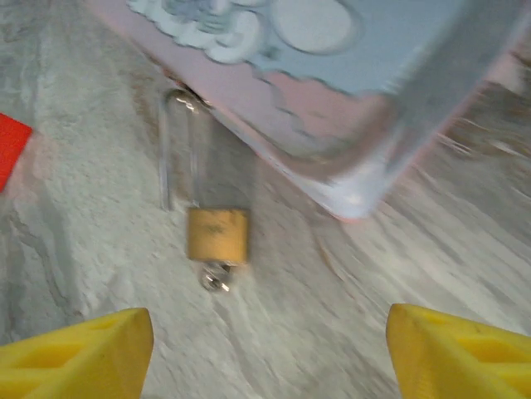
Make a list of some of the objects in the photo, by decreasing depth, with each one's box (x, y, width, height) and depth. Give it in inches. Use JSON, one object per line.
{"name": "red object", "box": [0, 113, 32, 79], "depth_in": 10.1}
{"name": "brass padlock", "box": [159, 87, 90, 204], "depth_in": 6.0}

